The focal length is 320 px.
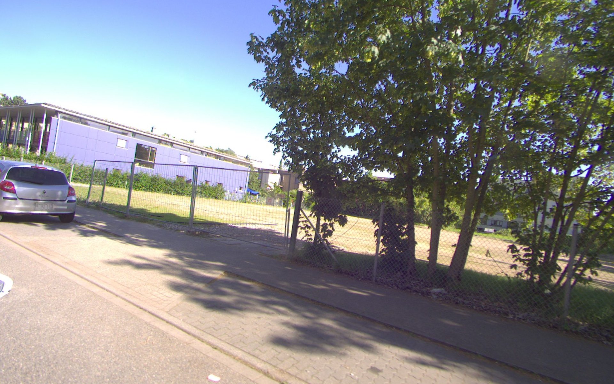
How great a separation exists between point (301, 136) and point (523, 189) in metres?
5.60

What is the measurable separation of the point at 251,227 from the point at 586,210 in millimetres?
10929

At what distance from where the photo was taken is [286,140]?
8.64 meters

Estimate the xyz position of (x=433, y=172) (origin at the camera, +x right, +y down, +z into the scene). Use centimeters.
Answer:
(309, -68, 780)

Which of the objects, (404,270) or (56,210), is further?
(56,210)

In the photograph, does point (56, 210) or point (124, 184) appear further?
point (124, 184)

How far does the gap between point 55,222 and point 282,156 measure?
6.75m

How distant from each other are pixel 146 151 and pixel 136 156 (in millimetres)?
2237

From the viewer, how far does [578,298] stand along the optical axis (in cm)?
585

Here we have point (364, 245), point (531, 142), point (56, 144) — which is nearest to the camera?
point (531, 142)

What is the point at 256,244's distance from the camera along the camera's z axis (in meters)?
9.76

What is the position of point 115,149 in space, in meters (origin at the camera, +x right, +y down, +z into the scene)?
(-23.14, -5.85, 37.82)

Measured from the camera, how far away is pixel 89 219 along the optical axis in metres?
9.82

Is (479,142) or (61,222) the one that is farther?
(61,222)

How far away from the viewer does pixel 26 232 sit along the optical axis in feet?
23.4

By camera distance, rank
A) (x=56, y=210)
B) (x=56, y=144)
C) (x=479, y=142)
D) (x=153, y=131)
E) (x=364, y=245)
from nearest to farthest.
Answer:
(x=479, y=142) < (x=56, y=210) < (x=364, y=245) < (x=56, y=144) < (x=153, y=131)

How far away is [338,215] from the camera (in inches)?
323

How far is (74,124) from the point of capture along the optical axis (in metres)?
34.0

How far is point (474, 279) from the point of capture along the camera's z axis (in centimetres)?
673

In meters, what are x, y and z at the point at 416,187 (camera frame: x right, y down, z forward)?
(2.39, -0.28, 6.94)

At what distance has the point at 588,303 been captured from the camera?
5.43 metres

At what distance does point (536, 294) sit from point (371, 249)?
671cm

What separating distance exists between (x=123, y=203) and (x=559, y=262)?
17.3 metres
